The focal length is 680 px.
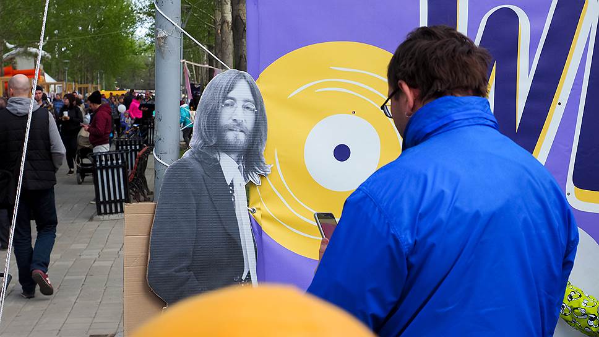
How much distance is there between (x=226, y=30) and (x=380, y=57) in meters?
12.4

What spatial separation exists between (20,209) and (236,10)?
3.27m

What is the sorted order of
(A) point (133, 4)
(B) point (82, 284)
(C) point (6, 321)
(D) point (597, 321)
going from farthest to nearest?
1. (A) point (133, 4)
2. (B) point (82, 284)
3. (C) point (6, 321)
4. (D) point (597, 321)

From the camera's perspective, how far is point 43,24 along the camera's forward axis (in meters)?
3.45

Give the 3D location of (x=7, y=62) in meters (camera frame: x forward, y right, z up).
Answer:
(51.94, -22.25, 8.09)

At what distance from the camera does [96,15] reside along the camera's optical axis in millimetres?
51500

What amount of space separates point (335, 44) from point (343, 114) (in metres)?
0.37

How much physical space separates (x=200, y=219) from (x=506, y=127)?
174cm

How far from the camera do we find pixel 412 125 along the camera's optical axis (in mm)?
1864

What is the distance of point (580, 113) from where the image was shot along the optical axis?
3.66 metres

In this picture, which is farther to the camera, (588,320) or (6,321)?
(6,321)

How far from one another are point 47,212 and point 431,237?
5386 mm

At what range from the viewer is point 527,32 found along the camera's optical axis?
11.8ft

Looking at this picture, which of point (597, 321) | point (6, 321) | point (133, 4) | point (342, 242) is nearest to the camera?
point (342, 242)

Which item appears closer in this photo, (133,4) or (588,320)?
(588,320)

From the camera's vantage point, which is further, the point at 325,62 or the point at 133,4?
the point at 133,4

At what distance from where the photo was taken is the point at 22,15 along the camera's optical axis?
113 feet

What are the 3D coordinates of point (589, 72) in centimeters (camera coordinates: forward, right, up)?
(363, 154, 51)

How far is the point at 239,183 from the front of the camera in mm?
3660

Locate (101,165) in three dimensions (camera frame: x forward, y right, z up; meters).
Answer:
(10.27, -2.99, 0.05)

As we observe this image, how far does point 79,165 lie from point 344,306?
13.0 m

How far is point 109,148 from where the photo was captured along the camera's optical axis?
1273 cm

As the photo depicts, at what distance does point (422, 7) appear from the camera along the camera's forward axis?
11.9ft
